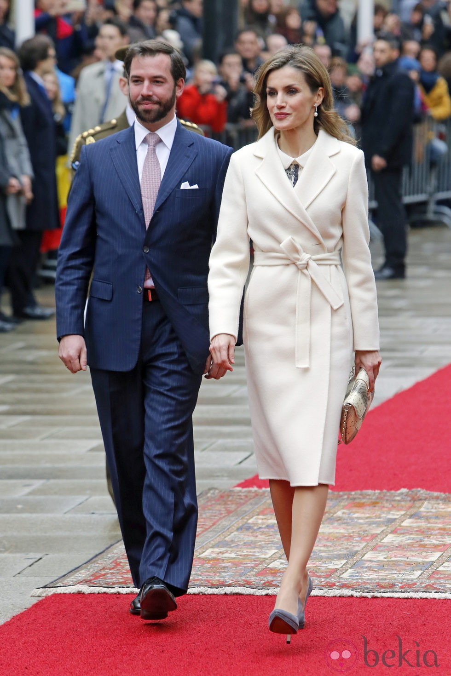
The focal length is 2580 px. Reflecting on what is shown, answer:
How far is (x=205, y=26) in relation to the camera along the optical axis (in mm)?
29094

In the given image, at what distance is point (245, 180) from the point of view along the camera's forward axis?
27.1 ft

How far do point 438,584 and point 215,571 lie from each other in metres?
0.97

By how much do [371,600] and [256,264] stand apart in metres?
1.23

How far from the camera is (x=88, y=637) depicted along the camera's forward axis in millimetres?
8172

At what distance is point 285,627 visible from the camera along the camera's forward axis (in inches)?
298

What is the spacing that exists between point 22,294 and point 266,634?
14.6m

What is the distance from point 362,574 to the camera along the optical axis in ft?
30.5

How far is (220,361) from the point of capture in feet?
26.7

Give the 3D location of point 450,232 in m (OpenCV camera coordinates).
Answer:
(3.18, -1.50, 36.41)

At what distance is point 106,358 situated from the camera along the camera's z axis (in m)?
8.56

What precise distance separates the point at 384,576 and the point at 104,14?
822 inches

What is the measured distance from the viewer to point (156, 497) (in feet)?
27.4

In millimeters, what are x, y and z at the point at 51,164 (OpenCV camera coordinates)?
(-1533, -1529, 22687)

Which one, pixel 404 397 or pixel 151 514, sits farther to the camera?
pixel 404 397

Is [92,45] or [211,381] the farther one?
[92,45]

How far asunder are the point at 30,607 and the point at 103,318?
1.05m

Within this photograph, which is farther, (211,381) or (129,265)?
(211,381)

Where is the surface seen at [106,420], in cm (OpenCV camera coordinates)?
(-40, 28, 866)

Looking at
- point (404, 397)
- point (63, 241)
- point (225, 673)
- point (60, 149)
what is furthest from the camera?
point (60, 149)

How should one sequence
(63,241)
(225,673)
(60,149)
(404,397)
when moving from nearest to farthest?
(225,673) → (63,241) → (404,397) → (60,149)

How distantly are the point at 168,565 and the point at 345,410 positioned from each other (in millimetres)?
784

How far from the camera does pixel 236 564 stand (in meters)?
9.62
